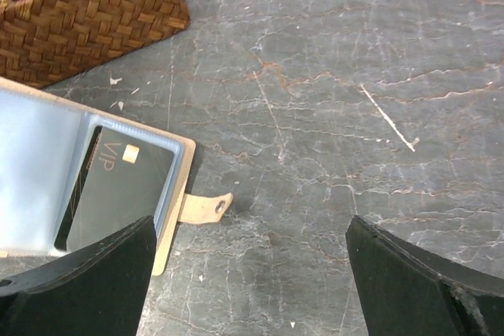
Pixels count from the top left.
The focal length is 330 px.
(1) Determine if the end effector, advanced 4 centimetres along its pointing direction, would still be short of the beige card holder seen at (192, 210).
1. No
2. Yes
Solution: 2
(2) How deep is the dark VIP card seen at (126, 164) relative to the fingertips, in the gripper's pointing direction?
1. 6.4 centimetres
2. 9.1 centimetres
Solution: 1
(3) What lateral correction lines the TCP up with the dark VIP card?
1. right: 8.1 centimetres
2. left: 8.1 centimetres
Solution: 2
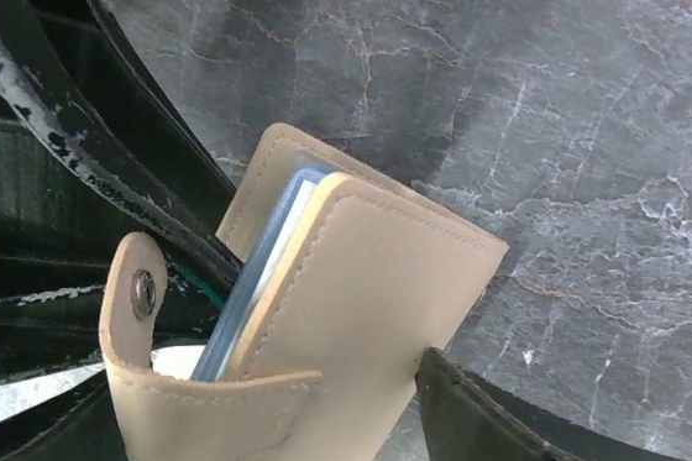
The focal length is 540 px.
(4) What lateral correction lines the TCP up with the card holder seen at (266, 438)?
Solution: Left: 0.4 centimetres
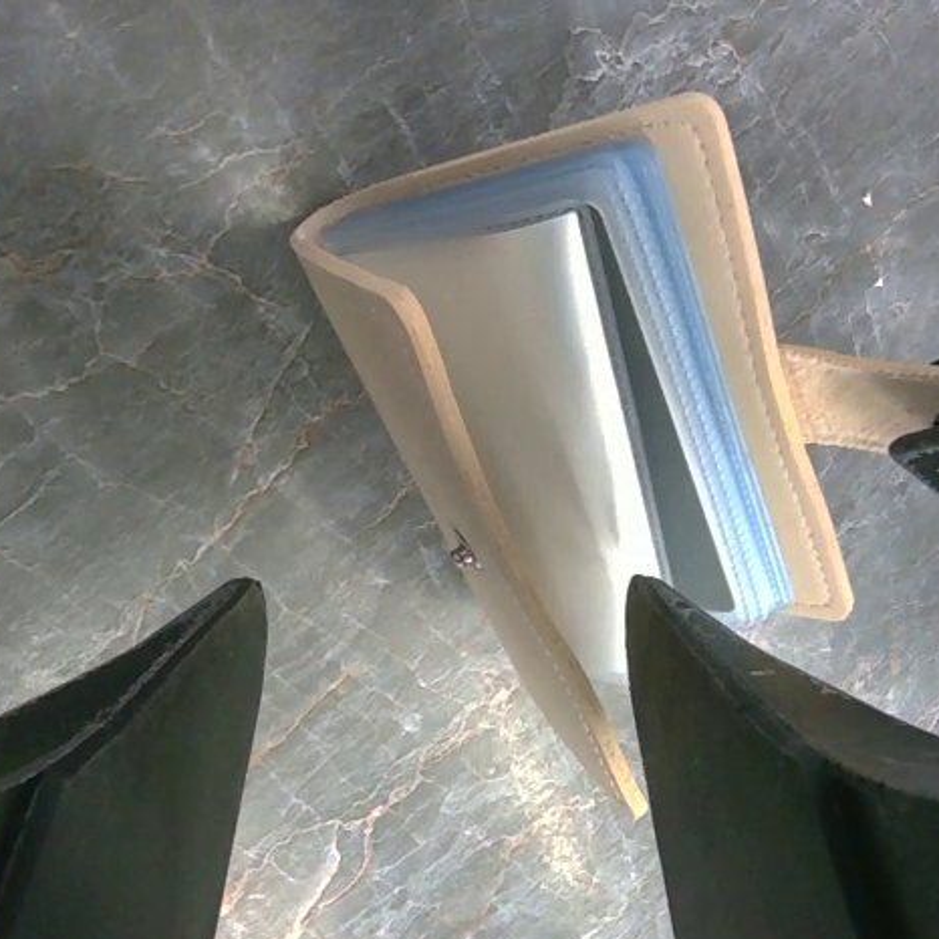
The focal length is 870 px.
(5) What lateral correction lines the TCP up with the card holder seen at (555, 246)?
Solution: Right: 1.7 centimetres
